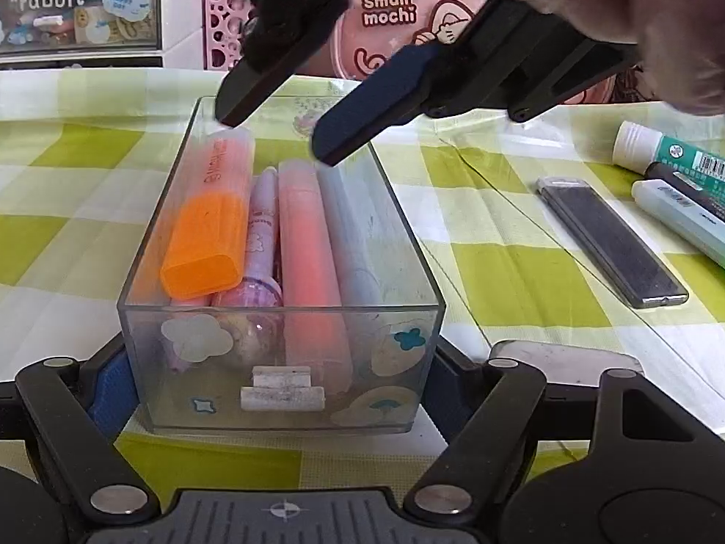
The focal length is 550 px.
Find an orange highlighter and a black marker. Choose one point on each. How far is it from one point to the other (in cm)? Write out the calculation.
Orange highlighter: at (205, 249), depth ≈ 15.7 cm
Black marker: at (658, 170), depth ≈ 26.8 cm
Offset in the image plane ≈ 24.5 cm
Depth offset = 26.8 - 15.7 = 11.1 cm
Distance = sqrt(offset in the image plane^2 + depth offset^2) = sqrt(24.5^2 + 11.1^2) = 26.9 cm
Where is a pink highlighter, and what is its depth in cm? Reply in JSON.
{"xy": [315, 336], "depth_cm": 12.0}
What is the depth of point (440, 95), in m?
0.15
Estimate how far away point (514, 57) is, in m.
0.14
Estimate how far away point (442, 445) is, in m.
0.14
